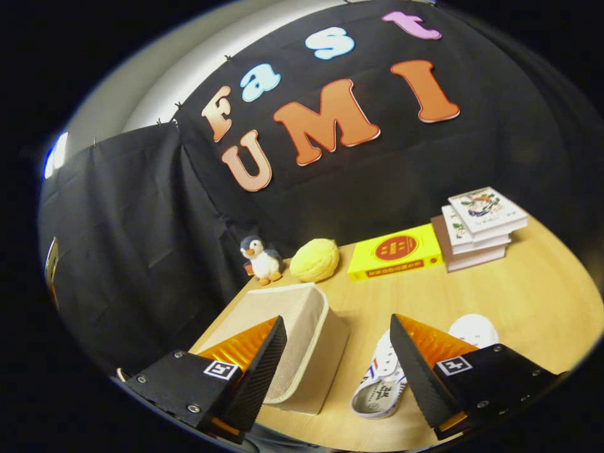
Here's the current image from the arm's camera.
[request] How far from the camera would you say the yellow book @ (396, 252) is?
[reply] 50.2cm
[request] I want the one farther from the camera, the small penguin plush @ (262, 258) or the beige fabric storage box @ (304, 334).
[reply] The small penguin plush
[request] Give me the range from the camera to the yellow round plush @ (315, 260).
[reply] 60.3cm
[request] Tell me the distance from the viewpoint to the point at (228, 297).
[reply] 116.6cm
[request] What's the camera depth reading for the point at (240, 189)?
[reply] 104.4cm
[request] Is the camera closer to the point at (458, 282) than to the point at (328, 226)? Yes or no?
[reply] Yes
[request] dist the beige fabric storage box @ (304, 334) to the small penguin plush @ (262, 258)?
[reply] 55.8cm
